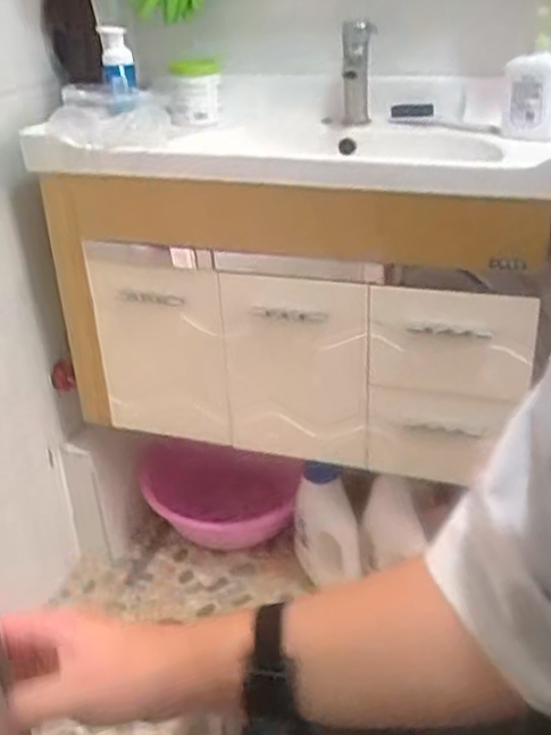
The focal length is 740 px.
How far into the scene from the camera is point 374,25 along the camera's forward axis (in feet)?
3.739

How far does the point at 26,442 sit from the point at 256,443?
0.404m

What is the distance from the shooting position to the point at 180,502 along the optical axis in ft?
4.761

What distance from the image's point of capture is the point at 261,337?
1.048 meters

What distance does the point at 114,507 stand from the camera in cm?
139.9

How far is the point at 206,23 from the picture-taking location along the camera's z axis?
127.7 centimetres

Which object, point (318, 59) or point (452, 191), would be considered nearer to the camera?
point (452, 191)

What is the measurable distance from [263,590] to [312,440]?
400mm

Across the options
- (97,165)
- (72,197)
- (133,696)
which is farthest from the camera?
(72,197)

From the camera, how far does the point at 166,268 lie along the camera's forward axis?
42.75 inches

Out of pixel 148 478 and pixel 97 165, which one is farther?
pixel 148 478

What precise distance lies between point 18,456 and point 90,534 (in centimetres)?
21.6

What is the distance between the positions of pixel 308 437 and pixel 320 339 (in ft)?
0.555

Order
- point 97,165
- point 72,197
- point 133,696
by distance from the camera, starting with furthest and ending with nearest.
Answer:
point 72,197
point 97,165
point 133,696

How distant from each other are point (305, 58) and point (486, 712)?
1.050m

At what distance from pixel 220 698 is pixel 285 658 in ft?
0.166

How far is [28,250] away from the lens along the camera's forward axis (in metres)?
1.187

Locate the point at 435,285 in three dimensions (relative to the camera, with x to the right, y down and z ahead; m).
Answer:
(0.205, -0.105, 0.934)

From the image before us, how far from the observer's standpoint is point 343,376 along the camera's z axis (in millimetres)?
1038

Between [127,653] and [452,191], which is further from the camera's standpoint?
[452,191]

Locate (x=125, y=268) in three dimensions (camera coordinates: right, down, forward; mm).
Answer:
(-221, -147, 1088)

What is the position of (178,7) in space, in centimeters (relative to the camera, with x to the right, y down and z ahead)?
(-16.6, -62.1, 124.9)

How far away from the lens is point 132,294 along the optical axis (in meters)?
1.086
